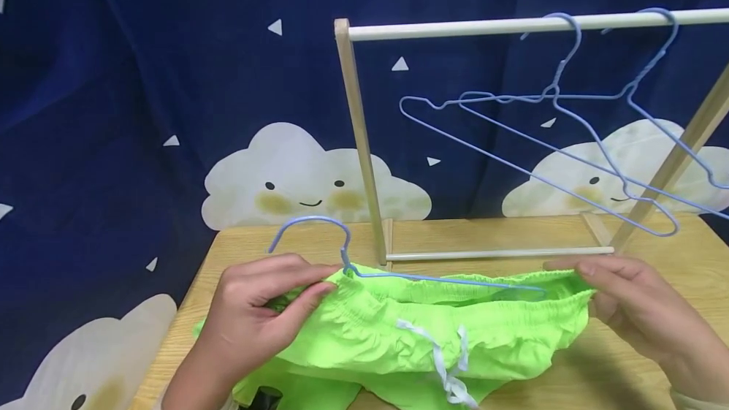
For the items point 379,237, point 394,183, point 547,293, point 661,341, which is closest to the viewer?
point 661,341

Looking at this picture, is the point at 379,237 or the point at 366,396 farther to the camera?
the point at 379,237

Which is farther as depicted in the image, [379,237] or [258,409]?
[379,237]

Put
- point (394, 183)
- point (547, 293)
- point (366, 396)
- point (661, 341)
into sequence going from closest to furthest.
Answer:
point (661, 341) < point (547, 293) < point (366, 396) < point (394, 183)

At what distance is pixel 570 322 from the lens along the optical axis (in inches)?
13.38

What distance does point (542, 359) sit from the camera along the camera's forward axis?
347 mm

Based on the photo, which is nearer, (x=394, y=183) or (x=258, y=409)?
(x=258, y=409)

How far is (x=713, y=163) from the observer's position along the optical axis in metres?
0.552

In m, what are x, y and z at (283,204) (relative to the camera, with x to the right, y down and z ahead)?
(-0.160, -0.002, 0.712)

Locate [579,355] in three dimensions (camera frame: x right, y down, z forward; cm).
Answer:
(31.3, 24.4, 49.7)

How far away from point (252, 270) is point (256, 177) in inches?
15.37

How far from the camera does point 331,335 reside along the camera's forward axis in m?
0.352

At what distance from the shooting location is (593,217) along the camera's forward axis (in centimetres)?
67.0

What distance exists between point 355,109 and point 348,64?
0.059 m

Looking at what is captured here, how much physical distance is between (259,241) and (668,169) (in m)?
0.698

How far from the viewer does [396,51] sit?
462 millimetres

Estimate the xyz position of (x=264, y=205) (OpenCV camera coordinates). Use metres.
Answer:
(-0.199, 0.001, 0.724)

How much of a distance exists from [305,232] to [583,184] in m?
0.557

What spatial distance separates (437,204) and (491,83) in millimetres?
288

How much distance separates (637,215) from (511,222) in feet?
0.718

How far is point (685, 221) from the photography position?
663mm

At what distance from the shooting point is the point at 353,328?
0.342 metres

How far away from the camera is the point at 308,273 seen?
1.037 ft
